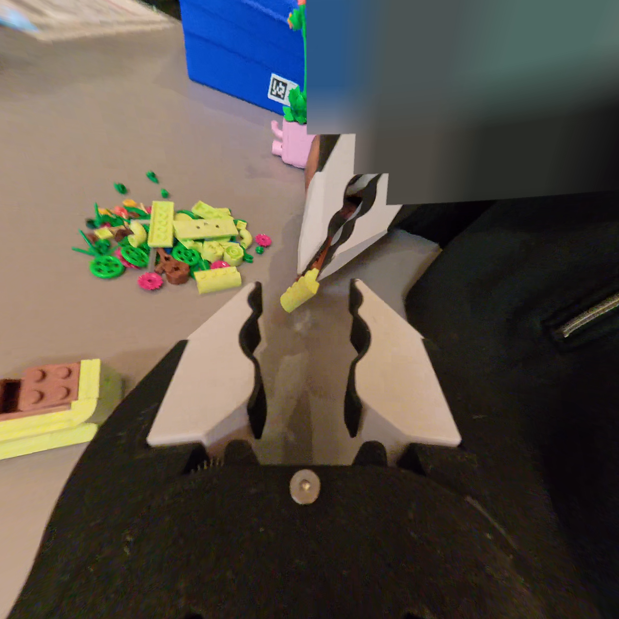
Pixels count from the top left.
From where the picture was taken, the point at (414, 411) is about 6.8 centimetres away.
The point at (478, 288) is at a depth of 21.6 centimetres.
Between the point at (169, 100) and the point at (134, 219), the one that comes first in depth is the point at (134, 219).
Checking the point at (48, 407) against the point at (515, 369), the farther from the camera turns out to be the point at (515, 369).
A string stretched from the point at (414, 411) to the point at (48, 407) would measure 13.7 centimetres.
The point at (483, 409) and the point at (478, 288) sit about 9.9 centimetres from each other.
